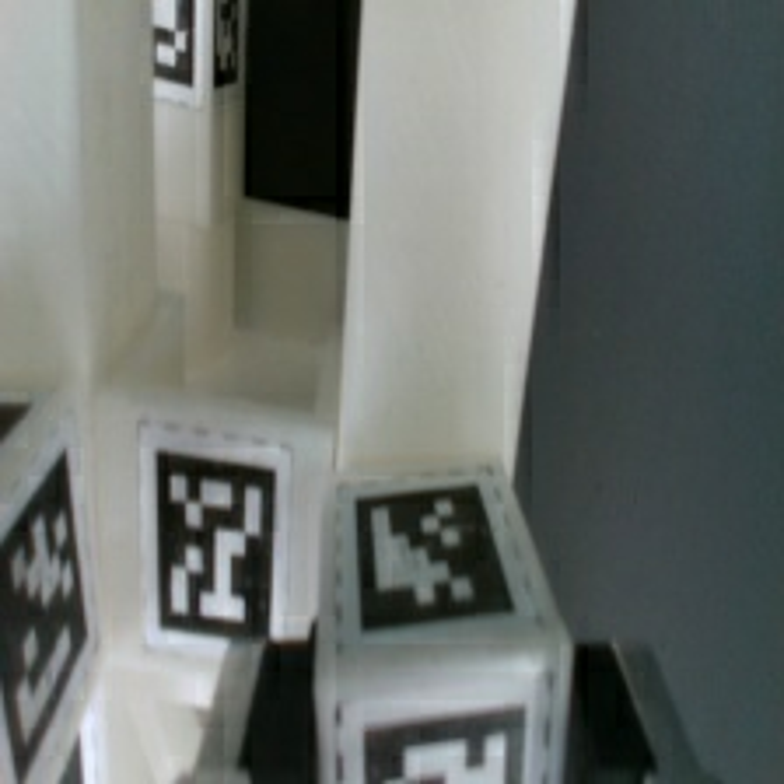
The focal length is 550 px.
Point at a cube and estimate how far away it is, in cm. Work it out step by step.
Location: (446, 652)
Opposite edges: (320, 624), (561, 624)
Apparent span = 561 - 320 = 241 px
Actual span ≈ 2.9 cm
Depth = focal length · actual span / apparent span = 550 · 2.9 / 241 = 6.6 cm
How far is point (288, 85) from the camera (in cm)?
18.0
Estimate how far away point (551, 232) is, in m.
0.189
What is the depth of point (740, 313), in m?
0.198
